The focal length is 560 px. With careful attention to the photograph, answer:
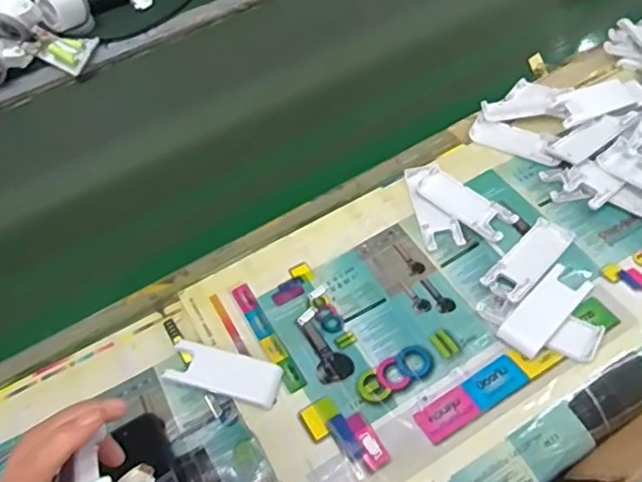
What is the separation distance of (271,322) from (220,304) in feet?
0.180

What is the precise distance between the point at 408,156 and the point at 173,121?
0.316m

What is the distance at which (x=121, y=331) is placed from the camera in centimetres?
54.7

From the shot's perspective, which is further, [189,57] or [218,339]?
[189,57]

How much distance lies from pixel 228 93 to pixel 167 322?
1.190ft

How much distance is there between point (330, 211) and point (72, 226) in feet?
1.003

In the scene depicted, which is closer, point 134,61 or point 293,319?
point 293,319

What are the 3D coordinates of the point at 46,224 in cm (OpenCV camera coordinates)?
(-32.3, -1.9, 66.0)

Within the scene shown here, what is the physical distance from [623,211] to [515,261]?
0.140 meters

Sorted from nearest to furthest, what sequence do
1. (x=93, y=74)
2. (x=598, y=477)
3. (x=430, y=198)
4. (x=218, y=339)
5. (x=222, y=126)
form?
(x=598, y=477) < (x=218, y=339) < (x=430, y=198) < (x=222, y=126) < (x=93, y=74)

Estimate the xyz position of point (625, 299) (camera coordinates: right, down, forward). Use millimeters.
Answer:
(283, 55, 523)

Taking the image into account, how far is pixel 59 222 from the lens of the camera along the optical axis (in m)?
0.663

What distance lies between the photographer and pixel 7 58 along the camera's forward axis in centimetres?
79.9

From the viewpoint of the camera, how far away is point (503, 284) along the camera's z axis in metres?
0.537

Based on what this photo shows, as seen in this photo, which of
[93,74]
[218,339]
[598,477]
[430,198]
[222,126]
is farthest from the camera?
[93,74]

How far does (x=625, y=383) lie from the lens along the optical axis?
19.07 inches

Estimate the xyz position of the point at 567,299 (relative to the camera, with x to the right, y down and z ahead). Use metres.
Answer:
(0.229, 0.054, 0.521)

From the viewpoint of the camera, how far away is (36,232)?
2.146ft

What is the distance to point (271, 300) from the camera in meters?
0.560

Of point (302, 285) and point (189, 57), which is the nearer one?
point (302, 285)

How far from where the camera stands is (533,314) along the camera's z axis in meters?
0.514

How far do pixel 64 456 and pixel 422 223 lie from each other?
413 millimetres

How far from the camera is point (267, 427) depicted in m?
0.483
